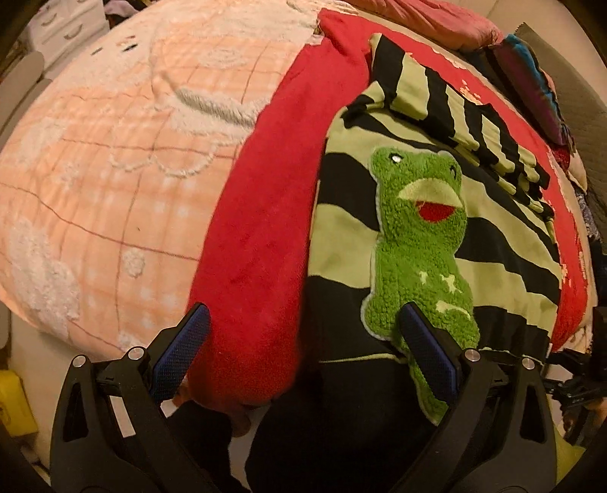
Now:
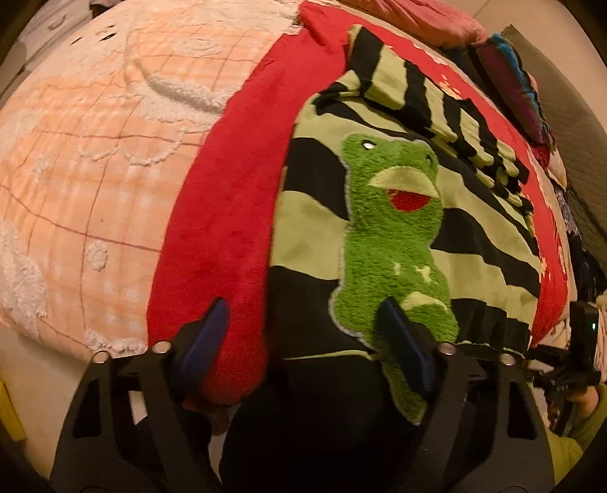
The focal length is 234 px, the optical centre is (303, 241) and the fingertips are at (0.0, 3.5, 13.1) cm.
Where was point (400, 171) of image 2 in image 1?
[426, 184]
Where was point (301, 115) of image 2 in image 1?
[330, 130]
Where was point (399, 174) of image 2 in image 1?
[425, 186]
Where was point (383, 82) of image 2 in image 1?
[407, 93]
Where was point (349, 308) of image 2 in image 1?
[379, 314]
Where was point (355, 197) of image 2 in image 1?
[385, 209]
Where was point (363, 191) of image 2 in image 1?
[392, 203]
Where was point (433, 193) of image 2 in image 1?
[458, 204]
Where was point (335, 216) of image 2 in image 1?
[366, 227]
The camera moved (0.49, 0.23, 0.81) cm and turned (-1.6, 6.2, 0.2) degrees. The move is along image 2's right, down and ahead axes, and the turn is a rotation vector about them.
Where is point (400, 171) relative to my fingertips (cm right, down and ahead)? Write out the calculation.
Match in image 1: (426, 184)
Lens distortion: too large to triangulate
Depth: about 14.8 cm
Right of the camera: about 6.7 cm
Down from the camera: about -4.8 cm
From the fingertips = (right, down, depth) - fingertips = (6.7, -4.8, 14.8) - (0.0, 3.5, 13.1) = (6.7, -8.3, 1.7) cm
Is that point where the fingertips would close? no
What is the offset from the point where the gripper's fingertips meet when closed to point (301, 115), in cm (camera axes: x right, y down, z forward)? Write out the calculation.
Match in image 1: (330, 130)
Lens distortion: too large to triangulate
Depth: about 14.8 cm
Right of the camera: about -0.2 cm
Down from the camera: about -8.9 cm
From the fingertips = (right, down, depth) - fingertips = (-0.2, -8.9, 14.8) - (0.0, 3.5, 13.1) = (-0.2, -12.4, 1.7) cm
Is that point where the fingertips would close? no
